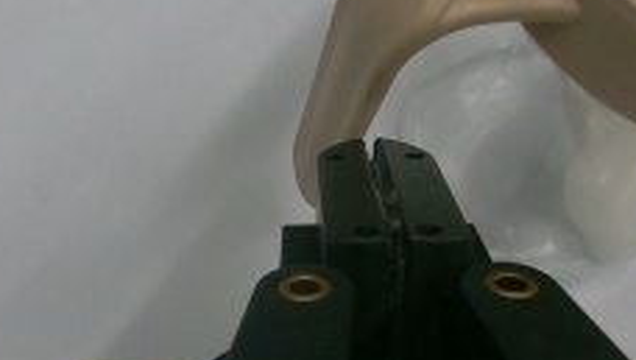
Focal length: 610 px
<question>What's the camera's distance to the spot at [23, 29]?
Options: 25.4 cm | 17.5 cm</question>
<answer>17.5 cm</answer>
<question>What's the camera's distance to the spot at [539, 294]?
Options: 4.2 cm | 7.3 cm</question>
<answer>7.3 cm</answer>
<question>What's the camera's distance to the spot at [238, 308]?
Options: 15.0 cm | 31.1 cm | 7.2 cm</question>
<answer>15.0 cm</answer>
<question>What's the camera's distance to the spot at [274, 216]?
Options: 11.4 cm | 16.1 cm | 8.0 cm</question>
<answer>16.1 cm</answer>
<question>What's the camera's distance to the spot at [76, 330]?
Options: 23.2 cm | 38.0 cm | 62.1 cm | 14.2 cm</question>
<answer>14.2 cm</answer>
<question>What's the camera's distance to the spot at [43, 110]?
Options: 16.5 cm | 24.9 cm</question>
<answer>16.5 cm</answer>
